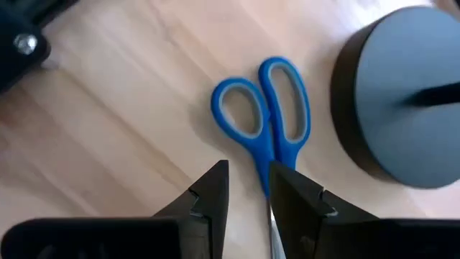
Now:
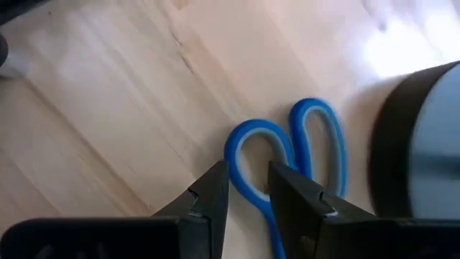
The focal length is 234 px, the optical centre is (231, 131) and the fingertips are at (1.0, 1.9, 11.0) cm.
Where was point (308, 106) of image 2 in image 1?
[272, 62]
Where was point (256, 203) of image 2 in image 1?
[243, 143]
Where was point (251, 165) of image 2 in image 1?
[233, 112]
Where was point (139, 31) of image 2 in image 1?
[136, 23]
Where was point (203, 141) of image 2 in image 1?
[193, 99]
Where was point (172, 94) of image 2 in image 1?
[165, 66]
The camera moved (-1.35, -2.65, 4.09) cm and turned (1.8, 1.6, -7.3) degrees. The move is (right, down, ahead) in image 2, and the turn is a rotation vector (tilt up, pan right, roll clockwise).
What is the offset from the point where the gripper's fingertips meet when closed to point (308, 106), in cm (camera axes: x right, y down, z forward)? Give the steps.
Same point in image 1: (272, 62)
Lens distortion: small
With the camera's turn undone = (272, 62) rotated by (-1.8, -1.6, 7.3) degrees = (273, 75)
Disparity in x = 273 − 308 = -35 px
Pixels from centre = 273 − 231 = 42 px
Depth = (focal length × move right − pixels from centre × move ahead) ÷ disparity = (234 × (-1.35) − 42 × 4.09) ÷ (-35) = (-315.9 − 171.78) ÷ (-35) = -487.68 ÷ (-35) = 13.9 cm
Right of the camera = (x − centre x) × depth ÷ focal length = (308 − 231) × 13.9 ÷ 234 = 4.6 cm
Down from the camera = (y − centre y) × depth ÷ focal length = (106 − 131) × 13.9 ÷ 234 = -1.5 cm
Offset = (right, down, depth) − fingertips = (4.6, -1.5, 13.9) − (1.0, 1.9, 11.0) = (3.6, -3.4, 2.9) cm
Between the fingers? no
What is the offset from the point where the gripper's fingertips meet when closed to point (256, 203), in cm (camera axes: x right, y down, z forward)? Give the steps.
Same point in image 1: (243, 143)
Lens distortion: small
With the camera's turn undone = (243, 143) rotated by (-1.8, -1.6, 7.3) degrees = (234, 151)
Disparity in y = 151 − 203 = -52 px
Pixels from centre = 151 − 131 = 20 px
Depth = (focal length × move down − pixels from centre × move ahead) ÷ disparity = (234 × (-2.65) − 20 × 4.09) ÷ (-52) = (-620.1 − 81.8) ÷ (-52) = -701.9 ÷ (-52) = 13.5 cm
Right of the camera = (x − centre x) × depth ÷ focal length = (256 − 231) × 13.5 ÷ 234 = 1.4 cm
Down from the camera = (y − centre y) × depth ÷ focal length = (203 − 131) × 13.5 ÷ 234 = 4.2 cm
Offset = (right, down, depth) − fingertips = (1.4, 4.2, 13.5) − (1.0, 1.9, 11.0) = (0.4, 2.3, 2.5) cm
Between the fingers? no
